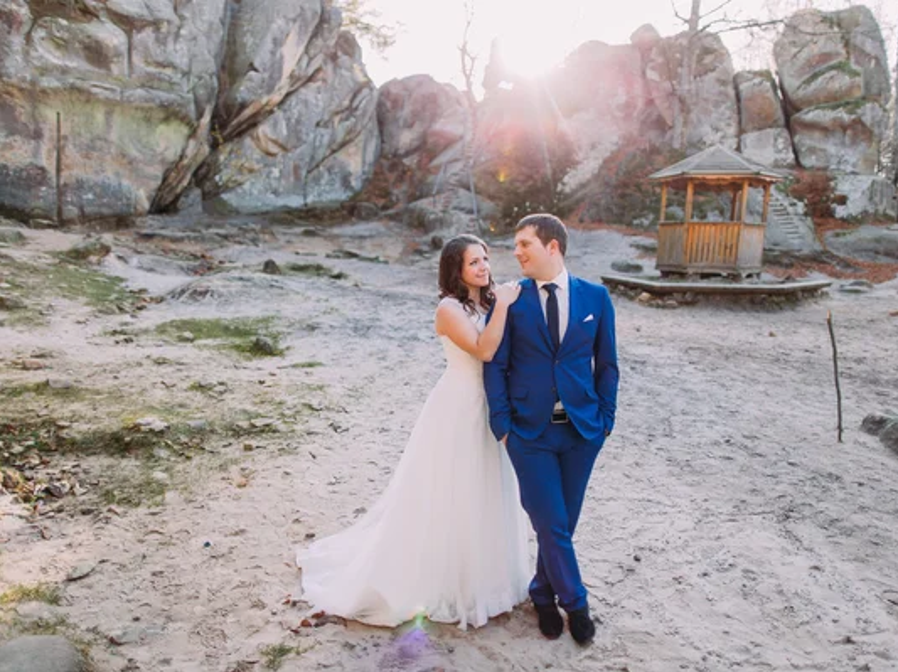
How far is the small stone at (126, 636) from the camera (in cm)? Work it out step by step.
Endpoints: (107, 638), (143, 631)
Real size ≈ 16.8 cm
Apparent size = √((143 - 107)² + (638 - 631)²) = 37 px
Focal length ≈ 630 px
Depth = focal length · real size / apparent size = 630 · 16.8 / 37 = 286.1 cm
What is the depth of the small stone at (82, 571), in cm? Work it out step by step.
Endpoints: (65, 578), (96, 564)
Real size ≈ 18.6 cm
Apparent size = √((96 - 65)² + (578 - 564)²) = 34 px
Depth = focal length · real size / apparent size = 630 · 18.6 / 34 = 344.6 cm
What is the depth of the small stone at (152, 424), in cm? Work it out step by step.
Endpoints: (132, 423), (168, 426)
Real size ≈ 30.5 cm
Apparent size = √((168 - 132)² + (426 - 423)²) = 36 px
Depth = focal length · real size / apparent size = 630 · 30.5 / 36 = 533.8 cm
